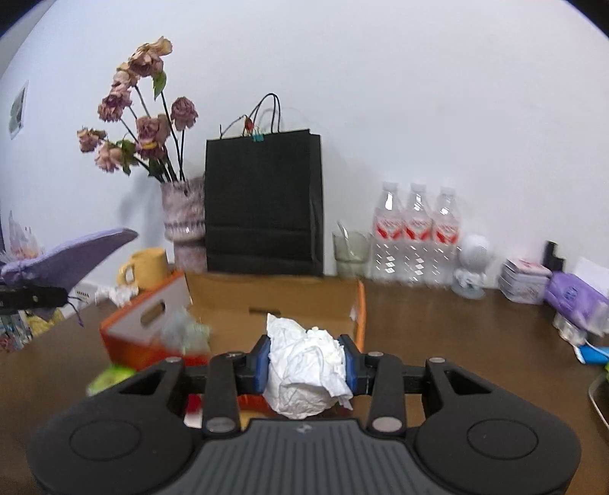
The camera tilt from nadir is 75°.
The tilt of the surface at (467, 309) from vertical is 90°.
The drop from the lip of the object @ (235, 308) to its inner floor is 71 mm.
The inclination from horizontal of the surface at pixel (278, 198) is 87°.
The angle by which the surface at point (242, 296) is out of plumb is 1°.
